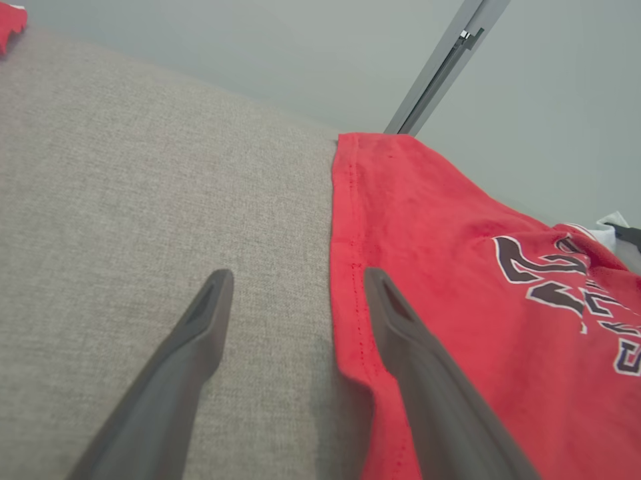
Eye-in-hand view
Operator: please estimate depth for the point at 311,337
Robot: I'd estimate 126 mm.
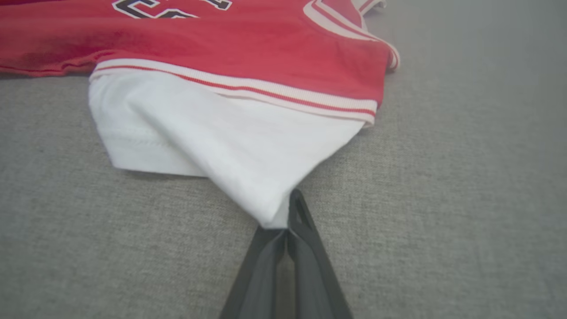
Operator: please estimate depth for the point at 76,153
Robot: I'd estimate 113 mm.
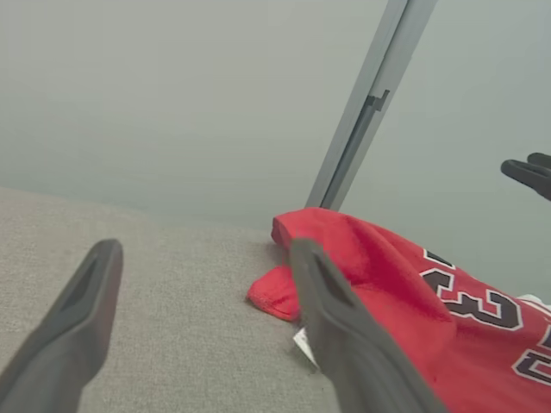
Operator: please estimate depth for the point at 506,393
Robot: I'd estimate 292 mm.
